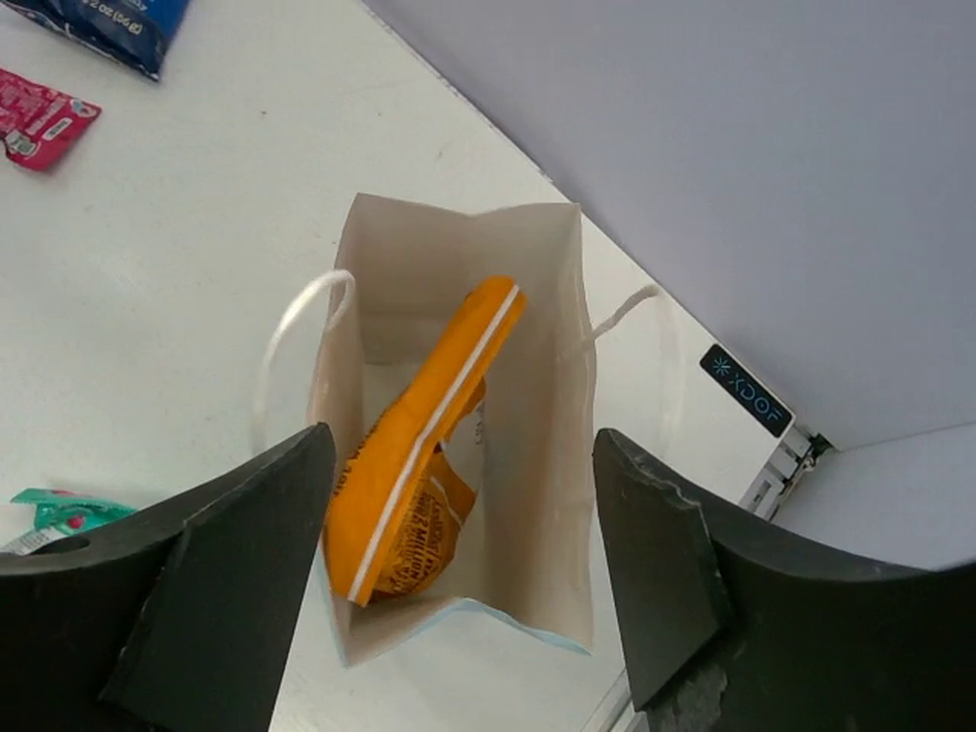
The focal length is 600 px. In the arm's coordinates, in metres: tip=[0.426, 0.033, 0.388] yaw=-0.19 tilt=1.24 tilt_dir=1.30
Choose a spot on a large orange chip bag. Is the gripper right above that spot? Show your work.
Large orange chip bag: at (420, 475)
Going straight down, the gripper lands at: (413, 498)
Offset right in the image ≈ 0.003 m
Offset up in the image ≈ 0.011 m
Image right, in the arm's axes = (cos(yaw), sin(yaw)) = (cos(-0.19), sin(-0.19)) = (0.982, -0.189)
Image up, in the arm's axes = (-sin(yaw), cos(yaw)) = (0.189, 0.982)
Move = offset right × image right + offset up × image up = 0.003 × (0.982, -0.189) + 0.011 × (0.189, 0.982) = (0.005, 0.010) m
New position = tip + move = (0.426, 0.033) + (0.005, 0.010) = (0.431, 0.043) m
Length of the move = √(0.005² + 0.010²) = 0.011 m
Lined up (within 0.02 m)? 0.011 < 0.02, so yes
